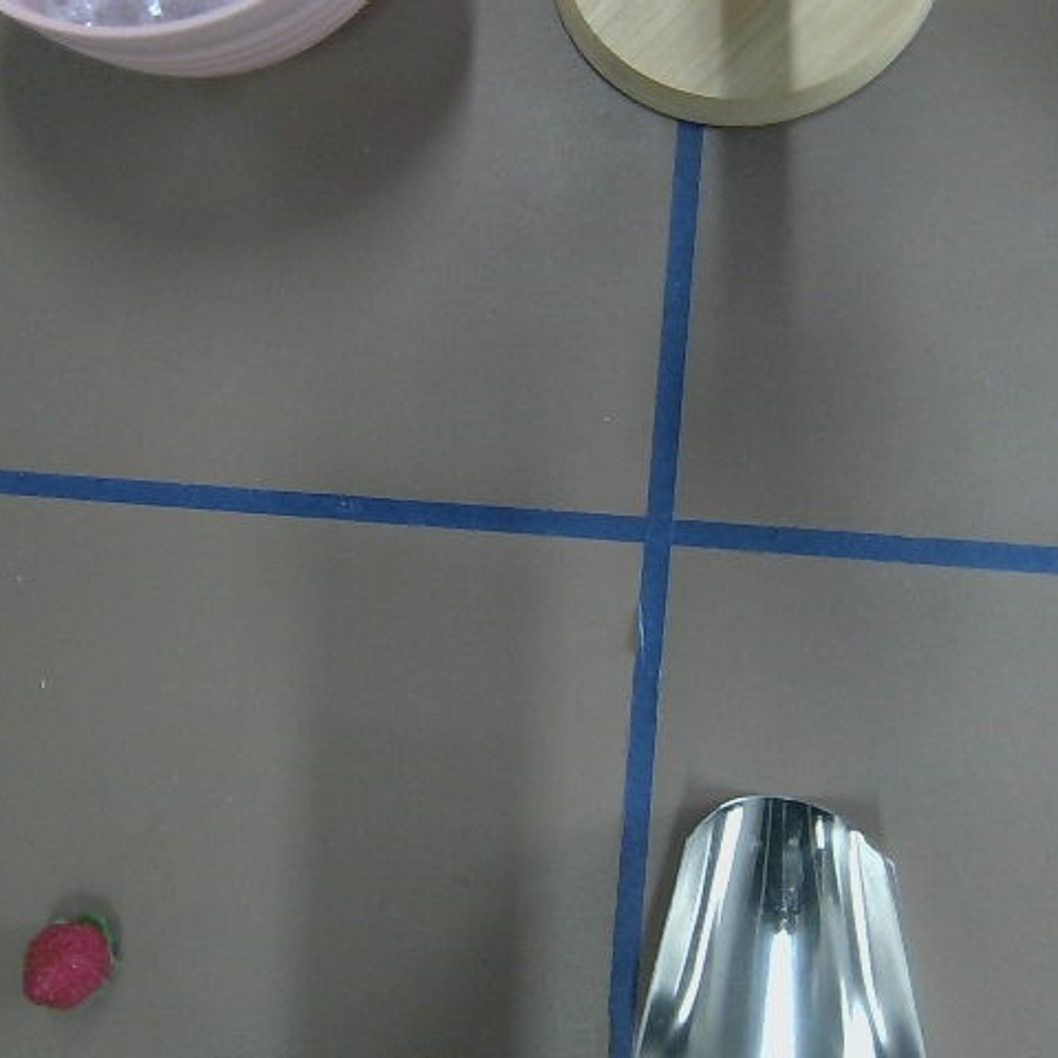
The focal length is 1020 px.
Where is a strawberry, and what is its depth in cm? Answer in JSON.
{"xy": [69, 959], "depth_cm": 37.8}
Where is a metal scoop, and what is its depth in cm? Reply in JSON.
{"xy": [779, 964], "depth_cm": 35.3}
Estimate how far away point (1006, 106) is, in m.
0.378
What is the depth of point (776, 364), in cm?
38.4
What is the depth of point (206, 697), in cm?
40.4
